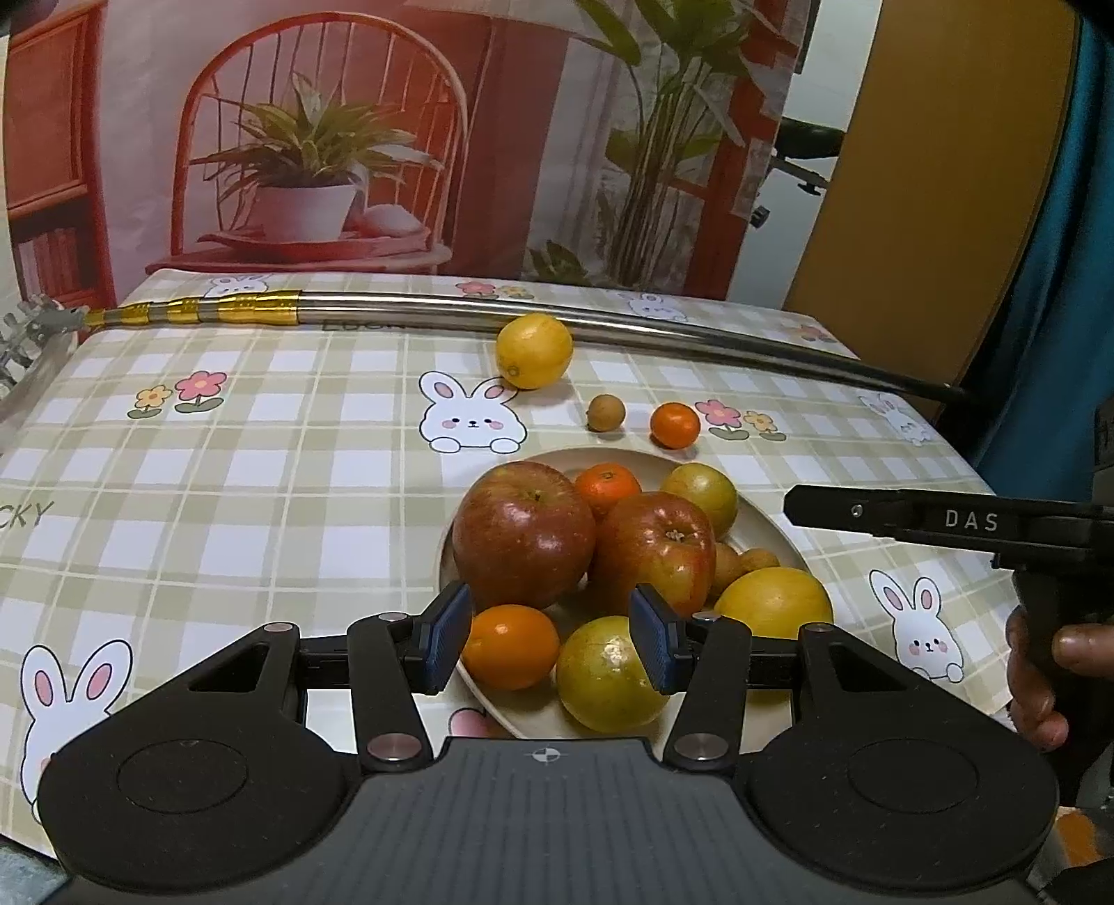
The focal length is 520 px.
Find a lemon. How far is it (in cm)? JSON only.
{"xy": [535, 350], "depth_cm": 35.8}
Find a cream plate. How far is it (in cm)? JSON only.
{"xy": [762, 525], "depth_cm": 28.5}
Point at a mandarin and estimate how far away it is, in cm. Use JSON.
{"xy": [674, 425], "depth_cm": 35.4}
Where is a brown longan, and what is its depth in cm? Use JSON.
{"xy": [606, 413], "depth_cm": 35.6}
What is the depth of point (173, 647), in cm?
18.1
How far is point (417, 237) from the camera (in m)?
0.687
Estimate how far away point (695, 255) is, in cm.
81.6
